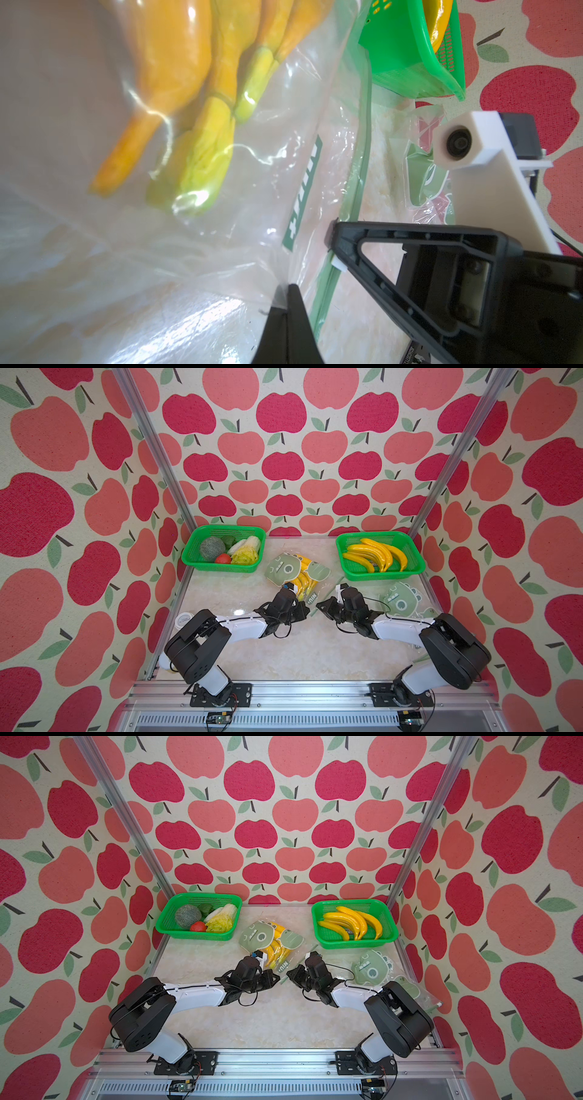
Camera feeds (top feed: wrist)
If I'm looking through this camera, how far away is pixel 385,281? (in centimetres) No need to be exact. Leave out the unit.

10

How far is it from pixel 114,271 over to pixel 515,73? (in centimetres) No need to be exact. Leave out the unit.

69

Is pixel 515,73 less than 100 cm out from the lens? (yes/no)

Yes

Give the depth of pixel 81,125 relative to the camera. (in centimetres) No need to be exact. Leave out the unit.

9

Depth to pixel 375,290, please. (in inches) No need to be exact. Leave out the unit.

4

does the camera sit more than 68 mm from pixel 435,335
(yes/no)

Yes

